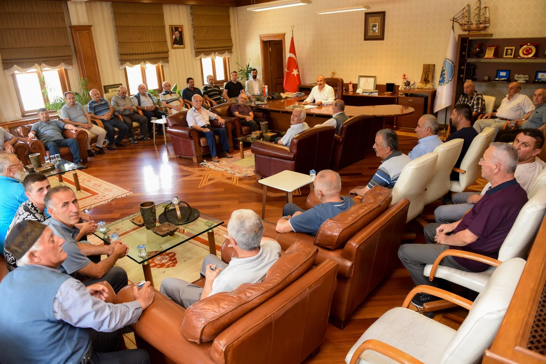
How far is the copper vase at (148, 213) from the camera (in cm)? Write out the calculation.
Opposite edges: (144, 202), (150, 229)
True size ≈ 24.5 cm
Size in the image = √((150 − 144)² + (229 − 202)²) = 28 px
Focal length ≈ 380 px
Distance = focal length × true size / size in the image = 380 × 24.5 / 28 = 332.5 cm
